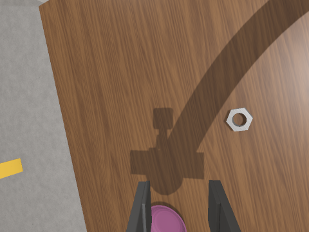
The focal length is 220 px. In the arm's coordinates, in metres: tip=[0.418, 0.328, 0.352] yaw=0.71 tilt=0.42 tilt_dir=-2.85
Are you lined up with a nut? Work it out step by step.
Nut: pixel (235, 126)
Where the gripper would land: (239, 122)
Gap right in the picture ≈ -0.005 m
Gap up in the picture ≈ -0.005 m
Picture right, in the arm's axes = (cos(yaw), sin(yaw)) = (cos(0.71), sin(0.71)) = (0.758, 0.652)
Picture up, in the arm's axes = (-sin(yaw), cos(yaw)) = (-0.652, 0.758)
Move = gap right × picture right + gap up × picture up = -0.005 × (0.758, 0.652) + (-0.005) × (-0.652, 0.758) = (-0.001, -0.007) m
New position = tip + move = (0.418, 0.328) + (-0.001, -0.007) = (0.417, 0.321) m
Distance to move = √((-0.001)² + (-0.007)²) = 0.007 m
Lined up (within 0.02 m)? 0.007 < 0.02, so yes
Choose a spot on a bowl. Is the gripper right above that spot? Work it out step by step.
Bowl: pixel (166, 220)
Where the gripper would land: (239, 122)
Gap right in the picture ≈ -0.150 m
Gap up in the picture ≈ -0.218 m
Picture right, in the arm's axes = (cos(yaw), sin(yaw)) = (cos(0.71), sin(0.71)) = (0.758, 0.652)
Picture up, in the arm's axes = (-sin(yaw), cos(yaw)) = (-0.652, 0.758)
Move = gap right × picture right + gap up × picture up = -0.150 × (0.758, 0.652) + (-0.218) × (-0.652, 0.758) = (0.028, -0.263) m
New position = tip + move = (0.418, 0.328) + (0.028, -0.263) = (0.446, 0.065) m
Distance to move = √(0.028² + (-0.263)²) = 0.264 m
Lined up (within 0.02 m)? 0.264 ≥ 0.02, so no
